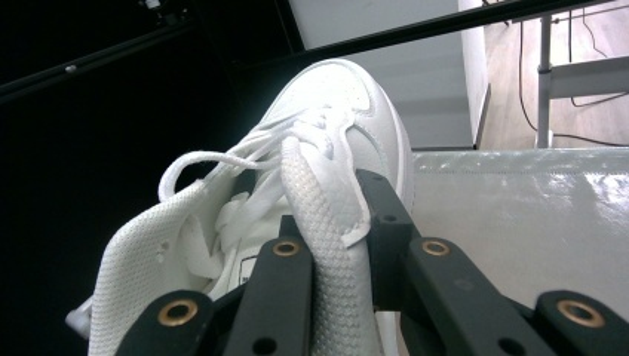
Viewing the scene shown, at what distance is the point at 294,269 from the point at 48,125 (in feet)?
3.697

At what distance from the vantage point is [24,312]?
0.870 m

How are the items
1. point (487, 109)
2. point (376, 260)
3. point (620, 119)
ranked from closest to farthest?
1. point (376, 260)
2. point (620, 119)
3. point (487, 109)

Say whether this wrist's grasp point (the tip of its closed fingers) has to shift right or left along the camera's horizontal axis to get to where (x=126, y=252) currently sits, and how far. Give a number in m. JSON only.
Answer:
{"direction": "left", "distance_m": 0.060}

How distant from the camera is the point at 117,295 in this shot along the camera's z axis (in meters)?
0.086

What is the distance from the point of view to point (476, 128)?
5.382 feet

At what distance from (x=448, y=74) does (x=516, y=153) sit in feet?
4.381

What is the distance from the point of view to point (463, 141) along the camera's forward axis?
5.189 ft

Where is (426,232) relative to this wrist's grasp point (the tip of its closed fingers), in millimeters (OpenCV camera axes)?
(75, 35, 128)

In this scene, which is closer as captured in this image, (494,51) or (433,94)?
(433,94)

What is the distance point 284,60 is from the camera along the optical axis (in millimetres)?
1201

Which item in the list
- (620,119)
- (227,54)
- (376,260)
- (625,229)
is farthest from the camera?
(620,119)

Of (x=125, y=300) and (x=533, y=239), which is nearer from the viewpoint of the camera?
(x=125, y=300)

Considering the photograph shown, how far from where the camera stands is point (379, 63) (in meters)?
1.573

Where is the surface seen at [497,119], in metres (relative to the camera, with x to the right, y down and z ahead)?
(1.045, -0.327, 1.820)

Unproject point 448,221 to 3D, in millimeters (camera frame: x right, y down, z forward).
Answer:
(101, 34, 241)

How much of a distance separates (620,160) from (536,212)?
76 mm

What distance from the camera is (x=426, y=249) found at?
7.2 cm

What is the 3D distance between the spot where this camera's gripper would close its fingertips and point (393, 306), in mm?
43

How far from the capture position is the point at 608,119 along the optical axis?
1.535 m

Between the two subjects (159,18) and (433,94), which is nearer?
(159,18)

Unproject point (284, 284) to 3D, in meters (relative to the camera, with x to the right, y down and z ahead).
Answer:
(-0.006, 0.021, 0.063)

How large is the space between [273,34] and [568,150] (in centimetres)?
116.5

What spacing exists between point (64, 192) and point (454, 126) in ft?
5.160

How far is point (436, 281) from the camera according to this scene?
0.062m

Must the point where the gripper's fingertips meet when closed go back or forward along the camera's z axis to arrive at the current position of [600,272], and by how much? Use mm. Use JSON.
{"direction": "forward", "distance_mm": 62}

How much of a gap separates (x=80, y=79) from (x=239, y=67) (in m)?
0.571
